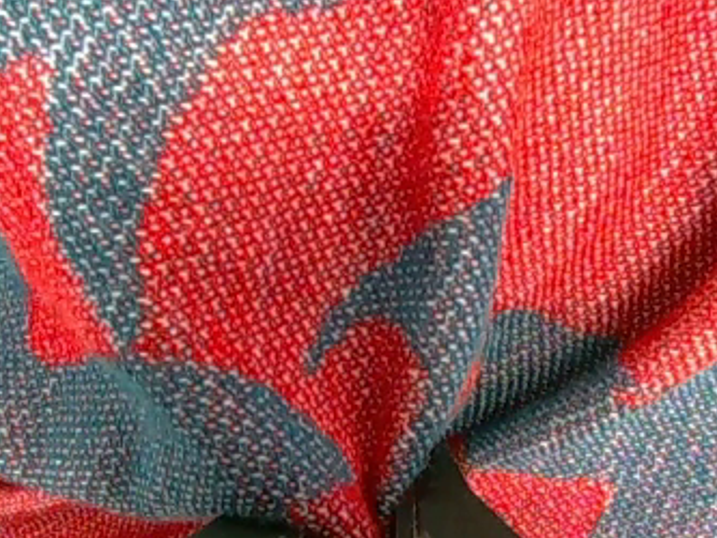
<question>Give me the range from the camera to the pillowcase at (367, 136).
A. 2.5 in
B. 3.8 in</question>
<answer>B.</answer>
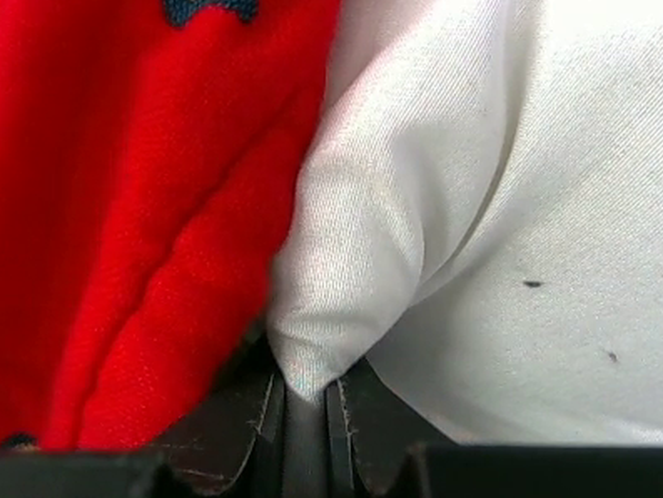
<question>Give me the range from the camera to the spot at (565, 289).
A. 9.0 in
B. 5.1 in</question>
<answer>B.</answer>
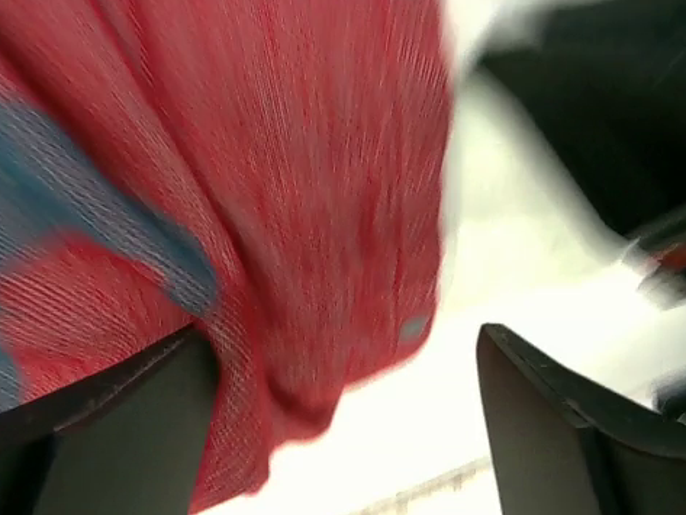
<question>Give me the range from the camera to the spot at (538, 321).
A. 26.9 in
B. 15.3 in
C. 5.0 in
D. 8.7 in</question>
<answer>B.</answer>
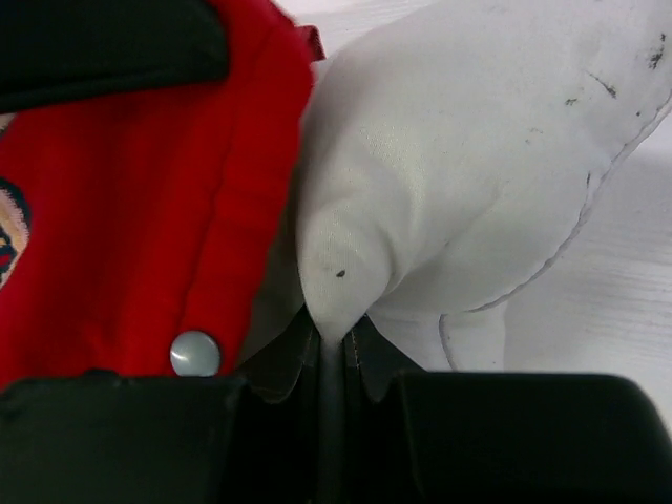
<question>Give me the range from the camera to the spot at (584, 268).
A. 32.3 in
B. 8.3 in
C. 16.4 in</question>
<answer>B.</answer>
